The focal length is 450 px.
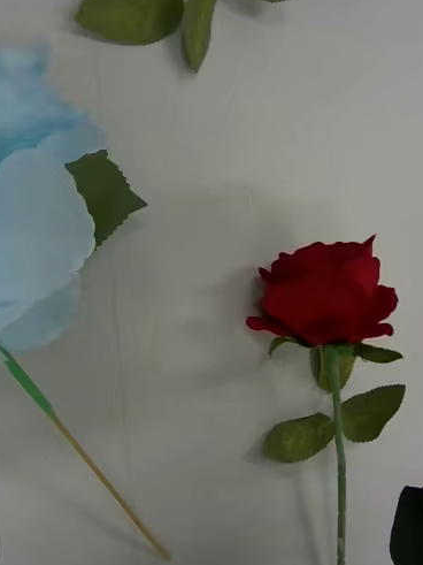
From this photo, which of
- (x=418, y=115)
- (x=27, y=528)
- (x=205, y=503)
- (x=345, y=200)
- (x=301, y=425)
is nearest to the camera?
(x=27, y=528)

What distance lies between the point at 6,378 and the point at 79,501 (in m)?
0.079

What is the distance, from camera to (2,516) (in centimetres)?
22.6

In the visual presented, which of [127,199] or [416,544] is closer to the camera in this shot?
[416,544]

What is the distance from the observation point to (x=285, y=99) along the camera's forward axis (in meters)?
0.335

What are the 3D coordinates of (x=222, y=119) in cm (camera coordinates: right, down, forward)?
(0.7, -11.2, 30.7)

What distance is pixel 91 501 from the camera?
0.812 ft

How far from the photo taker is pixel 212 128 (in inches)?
11.89

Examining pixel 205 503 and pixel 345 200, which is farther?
pixel 345 200

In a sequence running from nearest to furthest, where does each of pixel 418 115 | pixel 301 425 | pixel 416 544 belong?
pixel 416 544 < pixel 301 425 < pixel 418 115

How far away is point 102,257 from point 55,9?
14.8 cm

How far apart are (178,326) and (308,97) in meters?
0.205

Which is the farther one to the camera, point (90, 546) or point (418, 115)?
point (418, 115)

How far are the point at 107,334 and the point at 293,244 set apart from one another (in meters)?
0.149

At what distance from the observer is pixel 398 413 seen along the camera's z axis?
1.208 ft

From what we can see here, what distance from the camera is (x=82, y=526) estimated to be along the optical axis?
24.4 cm

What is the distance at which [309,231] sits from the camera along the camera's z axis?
336 millimetres

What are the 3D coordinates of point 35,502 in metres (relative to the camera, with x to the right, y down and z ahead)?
(-0.093, 0.116, 0.234)

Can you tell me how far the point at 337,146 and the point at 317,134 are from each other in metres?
0.021

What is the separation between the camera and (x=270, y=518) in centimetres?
30.3

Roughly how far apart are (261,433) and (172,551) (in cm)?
9.0

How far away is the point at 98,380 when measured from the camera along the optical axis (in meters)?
0.254

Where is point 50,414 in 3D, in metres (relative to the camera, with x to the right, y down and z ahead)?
(-0.086, 0.071, 0.238)
